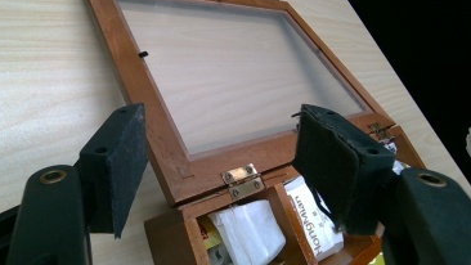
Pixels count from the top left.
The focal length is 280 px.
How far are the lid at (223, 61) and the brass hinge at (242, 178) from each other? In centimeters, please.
Approximately 14.3 centimeters.
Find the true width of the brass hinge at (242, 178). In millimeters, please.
Approximately 15 millimeters.
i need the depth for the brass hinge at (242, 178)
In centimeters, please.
Approximately 15.4 centimeters.
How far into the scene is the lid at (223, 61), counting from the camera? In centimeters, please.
Approximately 26.9 centimeters.
